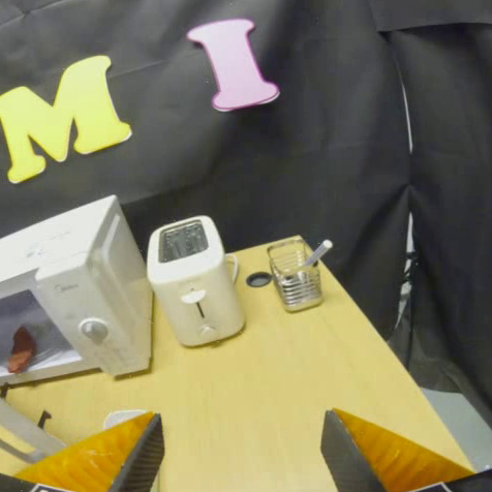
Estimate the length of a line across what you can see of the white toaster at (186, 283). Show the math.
Physical span ~ 13.8 cm
Edges: (154, 293), (236, 269)
Span in the image = sqrt((236 - 154)**2 + (293 - 269)**2) = 85 px
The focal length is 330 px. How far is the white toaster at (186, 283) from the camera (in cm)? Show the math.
Depth = focal length * physical span / span in the image = 330 * 13.8 / 85 = 53.6 cm
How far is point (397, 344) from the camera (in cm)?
132.3
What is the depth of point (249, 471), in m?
0.363
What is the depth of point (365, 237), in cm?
102.3
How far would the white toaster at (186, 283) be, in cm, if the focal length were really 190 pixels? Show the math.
Depth = focal length * physical span / span in the image = 190 * 13.8 / 85 = 30.8 cm
